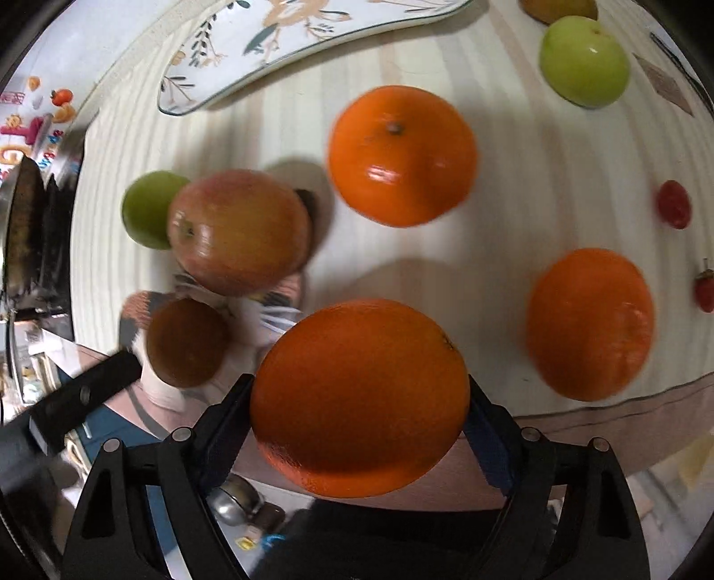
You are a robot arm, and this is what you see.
Pick the farther one: the spot at pixel [502, 388] or the spot at pixel [439, 171].
The spot at pixel [502, 388]

How far is the spot at pixel [420, 286] from where the picture was taken? Use mm.
Approx. 121 millimeters

Estimate the distance from the camera to the spot at pixel [238, 241]. Use mm.
Approx. 89 millimeters

Less than 210 millimeters between the lens and the spot at pixel [516, 347]?
Yes

Tell me the distance from the viewpoint to the spot at pixel [212, 285]. Use mm.
Approx. 100 millimeters

